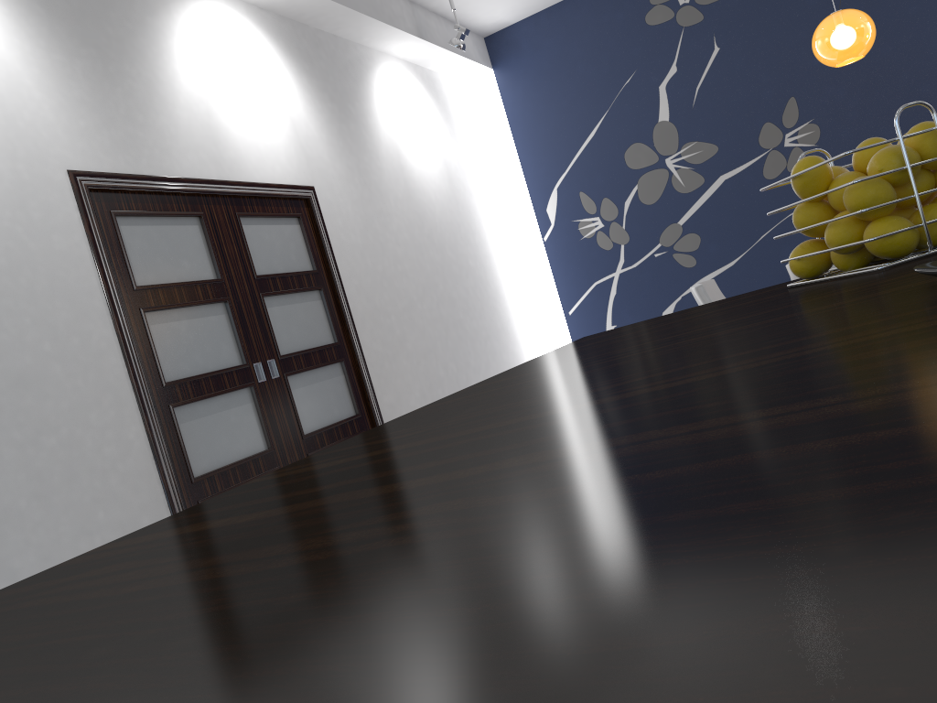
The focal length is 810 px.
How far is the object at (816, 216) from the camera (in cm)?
106.4
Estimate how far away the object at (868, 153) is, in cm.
102.6
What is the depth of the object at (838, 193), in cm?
102.1
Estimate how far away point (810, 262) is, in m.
1.06
